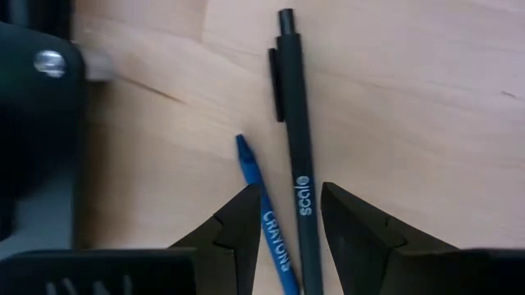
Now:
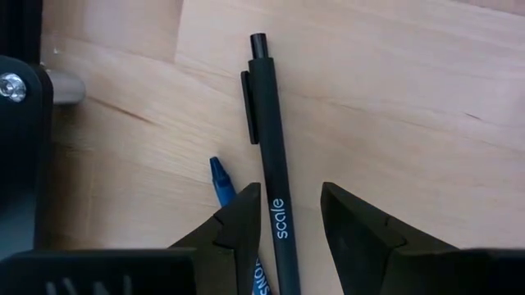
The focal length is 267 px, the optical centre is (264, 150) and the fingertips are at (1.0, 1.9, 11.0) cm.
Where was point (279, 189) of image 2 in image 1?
[302, 167]
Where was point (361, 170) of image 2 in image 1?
[384, 148]
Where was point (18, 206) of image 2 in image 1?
[58, 181]
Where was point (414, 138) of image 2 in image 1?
[441, 117]
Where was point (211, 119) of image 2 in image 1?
[238, 97]
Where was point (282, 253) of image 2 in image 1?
[305, 231]
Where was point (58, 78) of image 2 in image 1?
[90, 56]
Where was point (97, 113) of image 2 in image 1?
[127, 91]
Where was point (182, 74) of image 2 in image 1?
[209, 52]
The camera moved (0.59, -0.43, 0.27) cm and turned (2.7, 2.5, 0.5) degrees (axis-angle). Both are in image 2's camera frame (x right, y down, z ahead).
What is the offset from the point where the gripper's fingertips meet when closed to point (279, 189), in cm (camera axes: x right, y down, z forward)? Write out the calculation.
Match in image 1: (302, 167)
Lens distortion: small, but the point shifts too little to triangulate reliably
Depth: about 11.2 cm
Right of the camera = (x - centre x) * depth / focal length = (279 - 264) * 11.2 / 267 = 0.6 cm
Down from the camera = (y - centre y) * depth / focal length = (189 - 150) * 11.2 / 267 = 1.6 cm
From the fingertips = (right, down, depth) - fingertips = (0.6, 1.6, 11.2) - (1.0, 1.9, 11.0) = (-0.4, -0.3, 0.2) cm
Would the fingertips close on that exact spot? yes
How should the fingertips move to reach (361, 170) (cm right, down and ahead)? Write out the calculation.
Match in image 1: (384, 148)
Lens distortion: small, but the point shifts too little to triangulate reliably
Depth: about 11.5 cm
Right of the camera = (x - centre x) * depth / focal length = (361 - 264) * 11.5 / 267 = 4.2 cm
Down from the camera = (y - centre y) * depth / focal length = (170 - 150) * 11.5 / 267 = 0.9 cm
From the fingertips = (right, down, depth) - fingertips = (4.2, 0.9, 11.5) - (1.0, 1.9, 11.0) = (3.2, -1.0, 0.5) cm
Would the fingertips close on that exact spot? maybe
